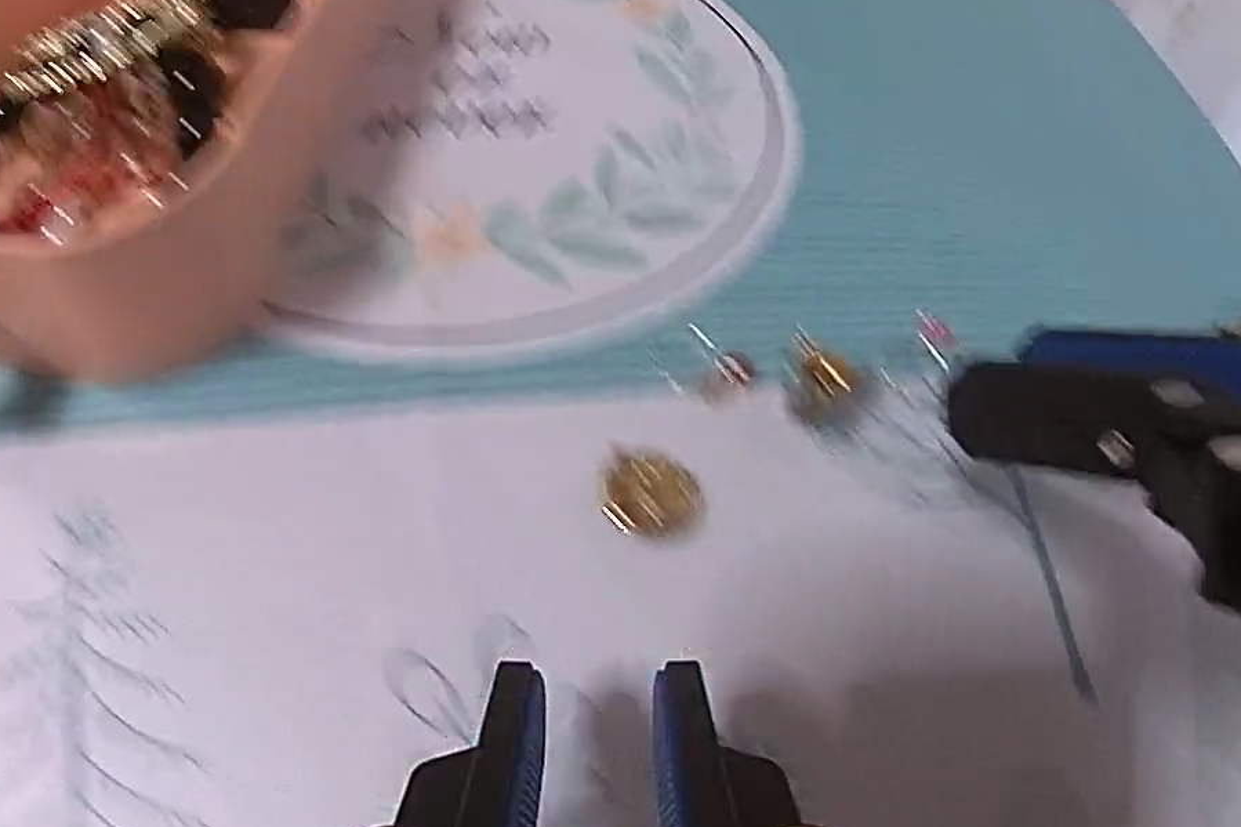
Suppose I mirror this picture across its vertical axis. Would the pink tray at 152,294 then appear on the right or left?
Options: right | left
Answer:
right
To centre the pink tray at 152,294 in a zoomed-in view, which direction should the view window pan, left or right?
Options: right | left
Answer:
left
